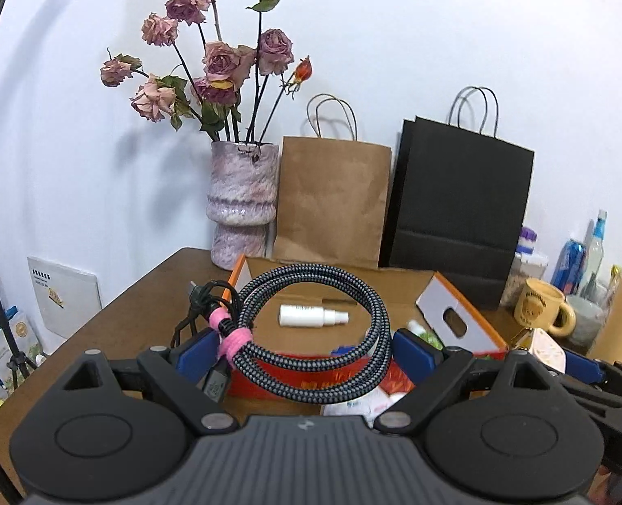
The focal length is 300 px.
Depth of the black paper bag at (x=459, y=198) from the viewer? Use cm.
48.1 centimetres

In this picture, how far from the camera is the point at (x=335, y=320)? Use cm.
41.8 centimetres

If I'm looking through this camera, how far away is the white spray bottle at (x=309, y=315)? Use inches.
16.1 inches

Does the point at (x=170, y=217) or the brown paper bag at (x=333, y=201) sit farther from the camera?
The point at (x=170, y=217)

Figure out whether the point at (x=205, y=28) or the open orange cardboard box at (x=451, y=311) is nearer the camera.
The open orange cardboard box at (x=451, y=311)

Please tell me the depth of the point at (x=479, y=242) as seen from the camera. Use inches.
19.5 inches

